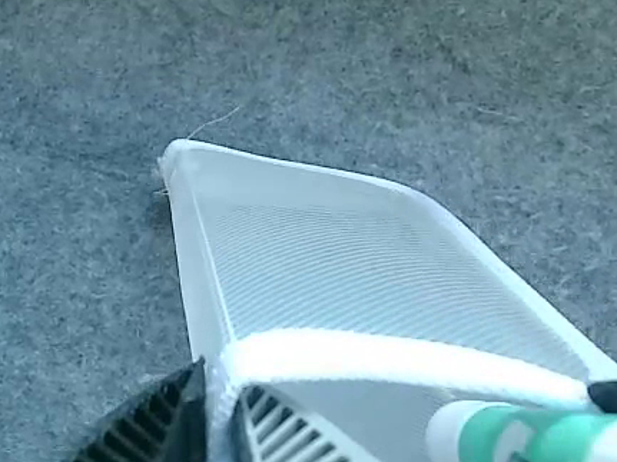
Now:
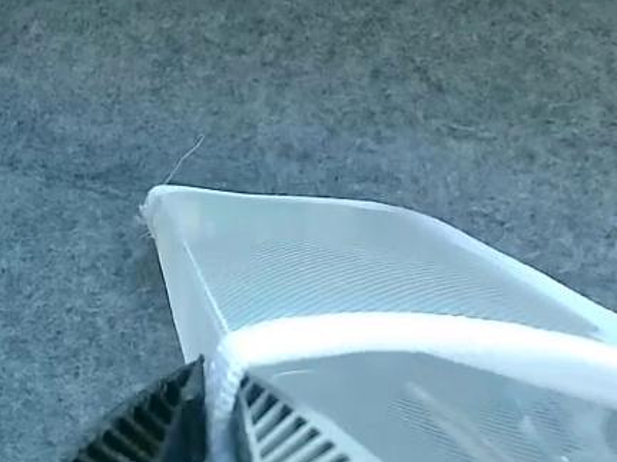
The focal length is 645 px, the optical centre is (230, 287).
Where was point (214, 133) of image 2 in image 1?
[225, 113]
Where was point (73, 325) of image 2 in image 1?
[77, 312]
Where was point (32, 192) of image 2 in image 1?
[34, 172]
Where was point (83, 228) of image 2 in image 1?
[88, 210]
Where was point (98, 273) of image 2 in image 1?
[103, 258]
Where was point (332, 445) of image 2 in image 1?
on the gripper
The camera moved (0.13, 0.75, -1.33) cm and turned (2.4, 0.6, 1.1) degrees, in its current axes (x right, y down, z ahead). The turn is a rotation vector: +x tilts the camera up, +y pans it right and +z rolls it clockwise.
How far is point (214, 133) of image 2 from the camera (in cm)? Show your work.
Match in image 1: (225, 113)
Lens distortion: small
Without the rotation = (225, 113) rotated by (-2.4, -0.6, -1.1) degrees = (215, 142)
Parallax in y = 142 - 133 = 9 px, too small to triangulate
Depth by eye ≈ 34.3 cm
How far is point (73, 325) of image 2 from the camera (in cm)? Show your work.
Match in image 1: (77, 312)
Lens distortion: small
Without the rotation = (77, 312) rotated by (-2.4, -0.6, -1.1) degrees = (70, 342)
Parallax in y = 342 - 325 = 17 px
Pixels from centre = 342 - 287 = 55 px
Depth = (focal length * move down - pixels from centre * move ahead) / parallax = (645 * 0.75 - 55 * (-1.33)) / 17 = (483.75 - (-73.15)) / 17 = 556.9 / 17 = 32.8 cm
